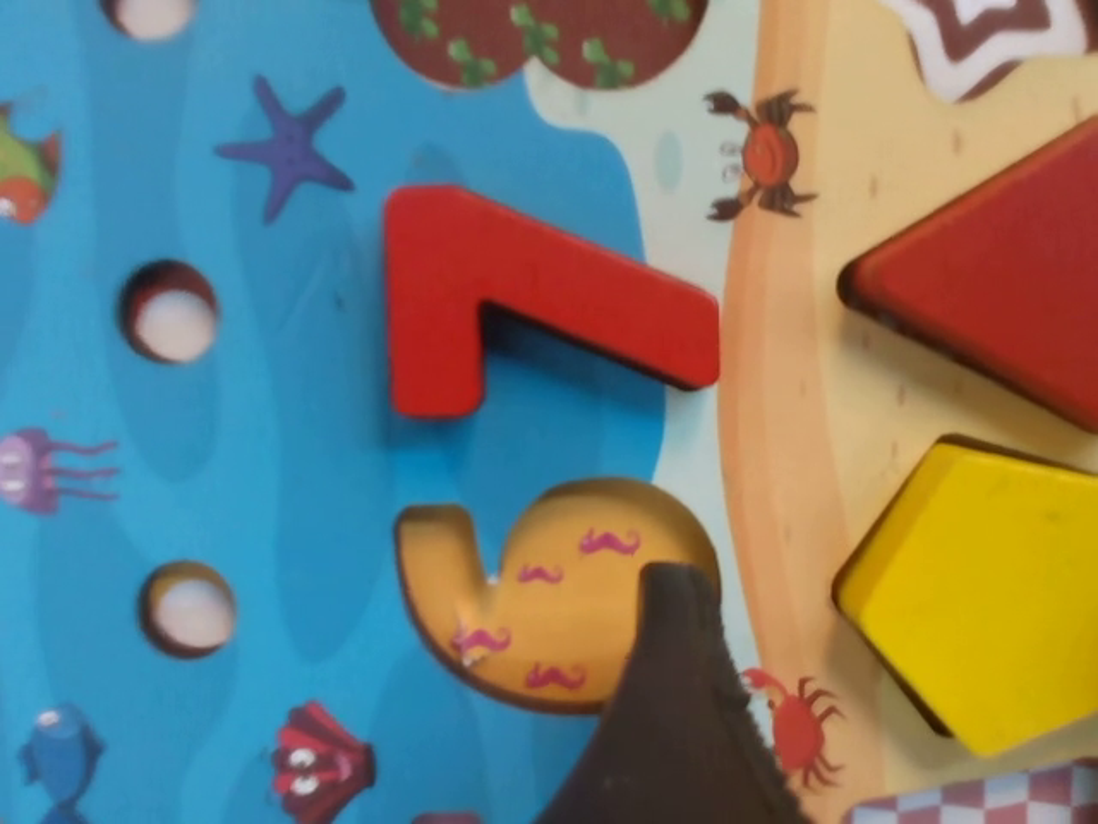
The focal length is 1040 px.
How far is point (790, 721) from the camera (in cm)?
13.2
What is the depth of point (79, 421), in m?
0.13
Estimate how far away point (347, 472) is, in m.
0.13
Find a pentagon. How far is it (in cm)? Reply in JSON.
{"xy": [987, 593], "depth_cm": 12.2}
